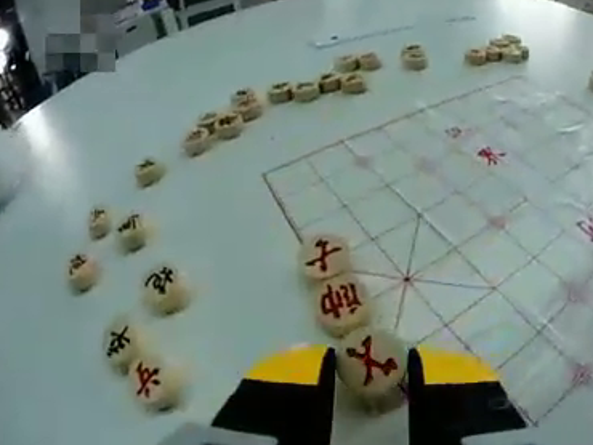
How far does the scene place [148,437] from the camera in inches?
4.91

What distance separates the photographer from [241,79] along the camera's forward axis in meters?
0.39

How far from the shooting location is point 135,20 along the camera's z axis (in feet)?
7.53

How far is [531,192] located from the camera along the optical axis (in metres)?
0.17

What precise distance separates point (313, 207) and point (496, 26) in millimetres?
465

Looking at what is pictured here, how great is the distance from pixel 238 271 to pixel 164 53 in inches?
25.49

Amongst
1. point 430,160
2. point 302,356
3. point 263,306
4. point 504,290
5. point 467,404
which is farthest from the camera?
point 430,160

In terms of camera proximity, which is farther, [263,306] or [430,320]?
[263,306]

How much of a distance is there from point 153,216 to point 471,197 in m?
0.21

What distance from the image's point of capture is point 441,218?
0.569 feet

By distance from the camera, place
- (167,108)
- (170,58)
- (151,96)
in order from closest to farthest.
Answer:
1. (167,108)
2. (151,96)
3. (170,58)

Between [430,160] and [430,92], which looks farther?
[430,92]

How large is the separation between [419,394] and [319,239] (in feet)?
0.33

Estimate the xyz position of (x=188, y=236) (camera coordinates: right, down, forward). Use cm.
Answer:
(-7.0, 0.9, 21.0)

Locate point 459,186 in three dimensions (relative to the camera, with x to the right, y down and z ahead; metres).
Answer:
(0.097, -0.021, 0.186)

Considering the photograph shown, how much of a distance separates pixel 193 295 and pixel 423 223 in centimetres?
13.2

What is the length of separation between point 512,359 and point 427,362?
5.4cm

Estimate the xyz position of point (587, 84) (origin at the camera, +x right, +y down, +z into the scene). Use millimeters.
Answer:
(310, -149, 241)

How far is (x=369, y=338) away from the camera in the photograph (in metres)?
0.11

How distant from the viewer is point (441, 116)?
24.1 centimetres

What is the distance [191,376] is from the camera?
0.473 feet

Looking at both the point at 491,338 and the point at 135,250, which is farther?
the point at 135,250

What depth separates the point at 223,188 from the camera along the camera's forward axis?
0.776 ft
